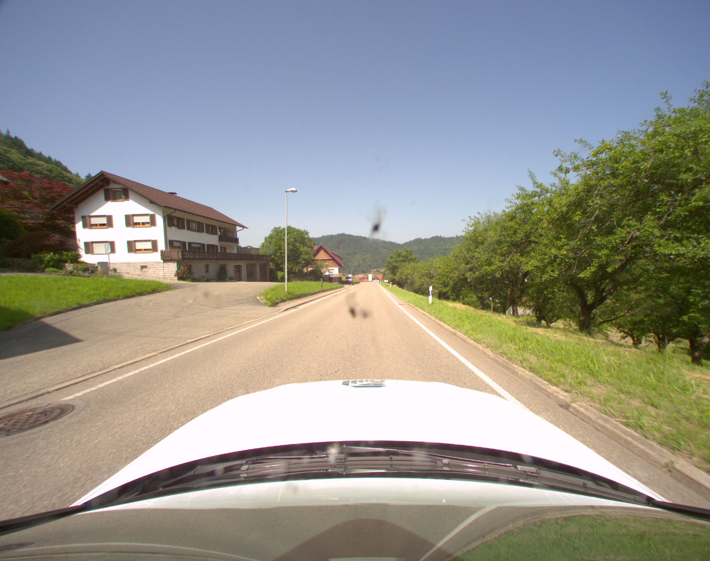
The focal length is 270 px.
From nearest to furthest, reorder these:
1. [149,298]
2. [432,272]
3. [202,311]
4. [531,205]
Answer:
[531,205] < [202,311] < [149,298] < [432,272]

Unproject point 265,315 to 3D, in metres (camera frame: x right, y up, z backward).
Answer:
(-4.44, -1.69, -12.46)

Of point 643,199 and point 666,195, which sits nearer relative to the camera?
point 666,195

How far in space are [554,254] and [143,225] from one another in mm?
35858

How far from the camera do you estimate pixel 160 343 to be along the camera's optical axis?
6.81 m

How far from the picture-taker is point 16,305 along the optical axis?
9.51 metres

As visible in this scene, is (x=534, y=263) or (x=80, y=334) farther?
(x=80, y=334)

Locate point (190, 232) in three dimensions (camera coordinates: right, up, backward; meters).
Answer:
(-20.68, 5.54, -32.36)

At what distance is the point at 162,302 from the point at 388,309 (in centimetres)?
1186

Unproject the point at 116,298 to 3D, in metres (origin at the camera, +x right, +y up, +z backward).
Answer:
(-13.11, -1.07, -14.28)

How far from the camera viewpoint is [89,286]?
46.1ft

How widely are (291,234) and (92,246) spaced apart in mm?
30281

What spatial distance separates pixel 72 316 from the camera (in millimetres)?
10137

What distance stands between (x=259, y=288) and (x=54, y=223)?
26.1 meters

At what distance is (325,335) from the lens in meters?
7.41

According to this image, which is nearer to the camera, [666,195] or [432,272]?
[666,195]

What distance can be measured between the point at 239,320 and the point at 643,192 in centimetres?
1273

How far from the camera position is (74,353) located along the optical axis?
5.77 metres

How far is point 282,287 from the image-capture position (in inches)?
876

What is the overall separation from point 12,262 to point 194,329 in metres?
23.0

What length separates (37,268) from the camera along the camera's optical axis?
20.1 metres

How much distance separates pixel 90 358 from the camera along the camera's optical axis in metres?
5.47

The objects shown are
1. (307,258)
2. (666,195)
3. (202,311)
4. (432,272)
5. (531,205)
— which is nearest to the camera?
(666,195)
